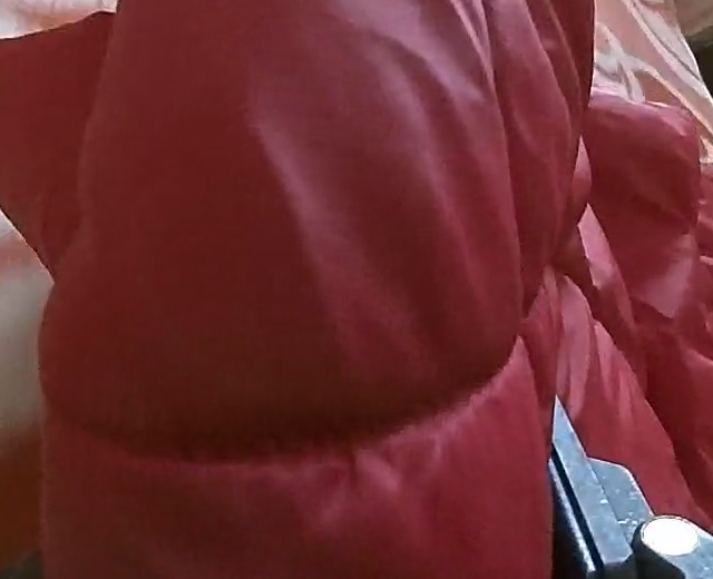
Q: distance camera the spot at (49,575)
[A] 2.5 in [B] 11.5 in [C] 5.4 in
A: A
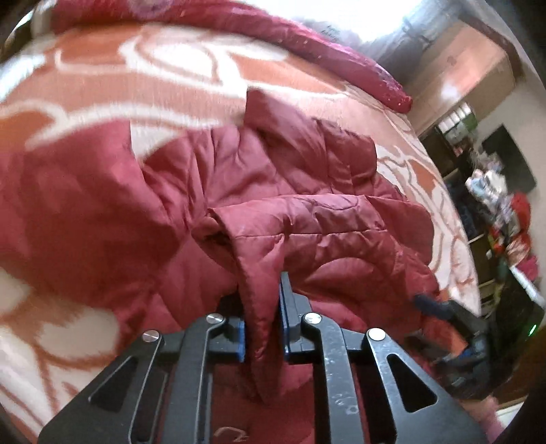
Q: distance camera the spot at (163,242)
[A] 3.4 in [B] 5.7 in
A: B
